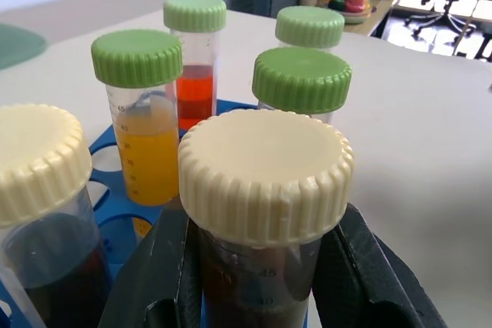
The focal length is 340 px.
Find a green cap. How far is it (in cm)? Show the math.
Location: (131, 58)
Opposite edges: (92, 58), (181, 58)
Span in pixels = 181 - 92 = 89 px
Actual span ~ 3.2 cm
Distance from the camera = focal length * actual span / span in pixels = 340 * 3.2 / 89 = 12.2 cm
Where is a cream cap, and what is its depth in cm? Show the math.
Location: (266, 175)
Opposite edges: (179, 177), (351, 177)
Span in pixels = 351 - 179 = 172 px
Actual span ~ 3.2 cm
Distance from the camera = focal length * actual span / span in pixels = 340 * 3.2 / 172 = 6.3 cm
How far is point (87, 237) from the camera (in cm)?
9.4
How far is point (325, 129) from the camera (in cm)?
7.1
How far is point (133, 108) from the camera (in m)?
0.130
